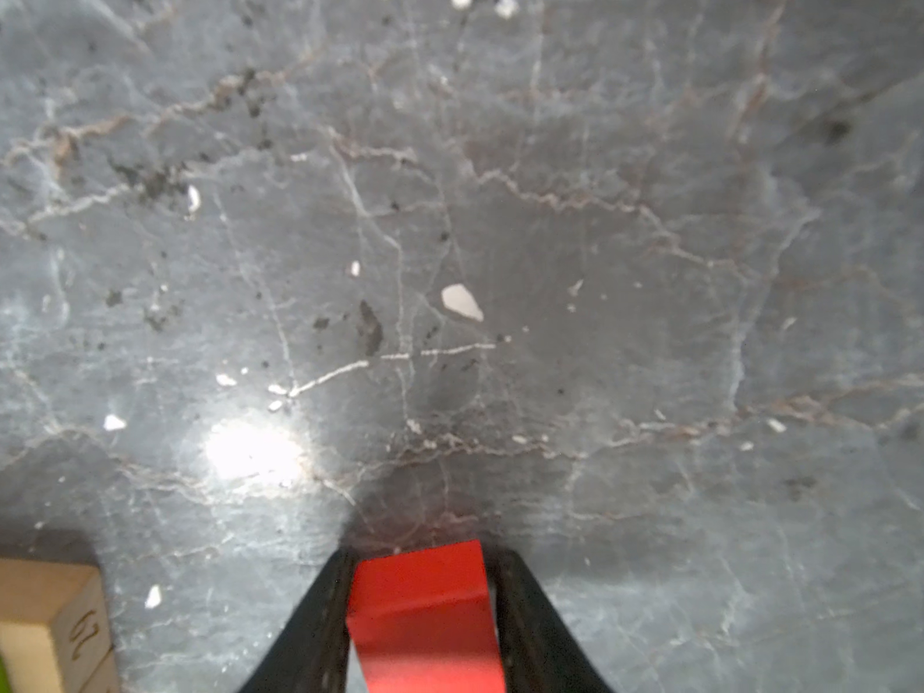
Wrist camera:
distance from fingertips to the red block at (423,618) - 0.013 m
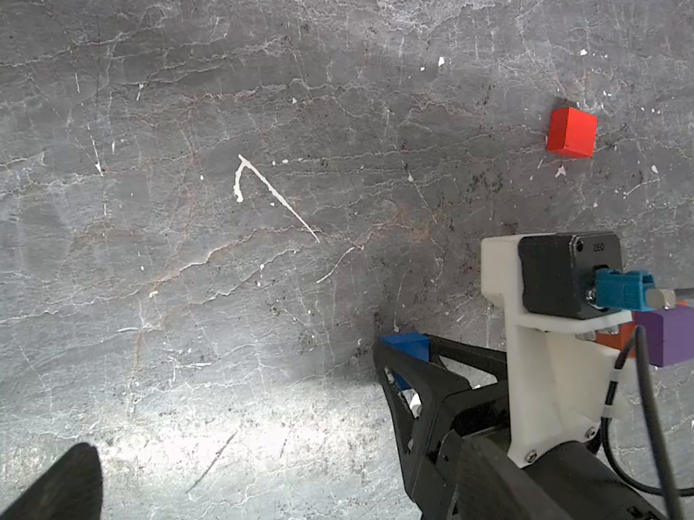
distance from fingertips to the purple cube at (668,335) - 0.277 m
